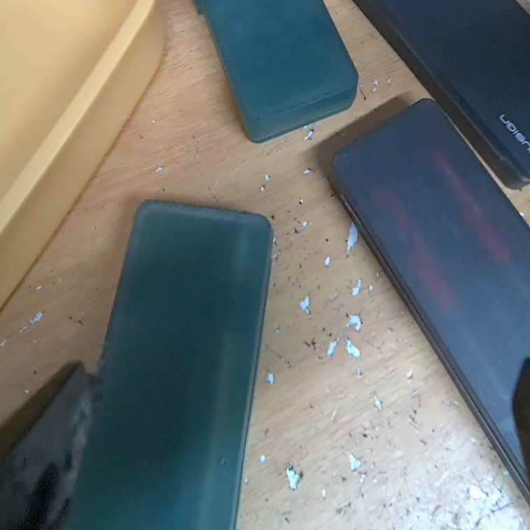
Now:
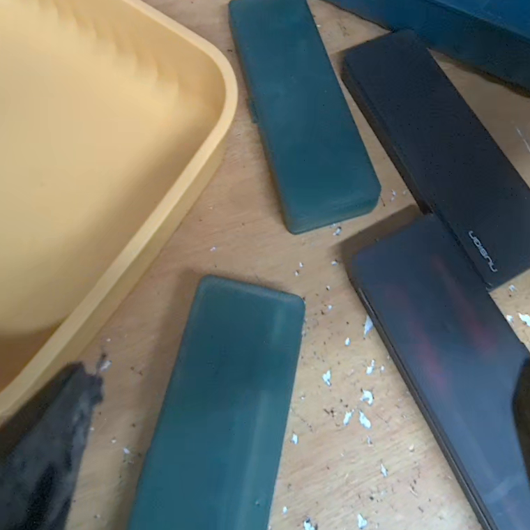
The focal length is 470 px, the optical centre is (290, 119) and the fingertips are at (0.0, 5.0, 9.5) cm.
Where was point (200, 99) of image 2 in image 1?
out of view
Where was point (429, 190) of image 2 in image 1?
[441, 71]
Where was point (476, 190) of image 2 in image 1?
[499, 66]
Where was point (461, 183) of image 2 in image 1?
[479, 60]
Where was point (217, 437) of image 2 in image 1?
[173, 391]
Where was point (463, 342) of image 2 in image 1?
[471, 248]
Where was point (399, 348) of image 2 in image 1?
[393, 261]
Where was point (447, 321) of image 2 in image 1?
[450, 226]
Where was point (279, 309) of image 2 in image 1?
[241, 232]
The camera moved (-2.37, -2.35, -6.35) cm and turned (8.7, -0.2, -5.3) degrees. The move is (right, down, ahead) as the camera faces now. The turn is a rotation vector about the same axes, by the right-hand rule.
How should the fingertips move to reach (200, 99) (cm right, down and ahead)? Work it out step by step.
Same point in image 1: out of view, so can't triangulate
Estimated depth ≈ 33.8 cm
Right of the camera = (x - centre x) · depth / focal length = (200 - 290) · 33.8 / 470 = -6.5 cm
Down from the camera = (y - centre y) · depth / focal length = (99 - 119) · 33.8 / 470 = -1.4 cm
From the fingertips = (right, down, depth) - fingertips = (-6.5, -1.4, 33.8) - (0.0, 5.0, 9.5) = (-6.5, -6.4, 24.3) cm
Between the fingers? no
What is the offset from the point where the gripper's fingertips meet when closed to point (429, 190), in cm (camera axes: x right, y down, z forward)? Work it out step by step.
Same point in image 1: (441, 71)
Lens distortion: small, but non-square pixels can throw off triangulation
Estimated depth ≈ 32.5 cm
Right of the camera ≈ 9.6 cm
Down from the camera ≈ 4.5 cm
From the fingertips = (right, down, depth) - fingertips = (9.6, 4.5, 32.5) - (0.0, 5.0, 9.5) = (9.6, -0.5, 23.0) cm
Between the fingers? no
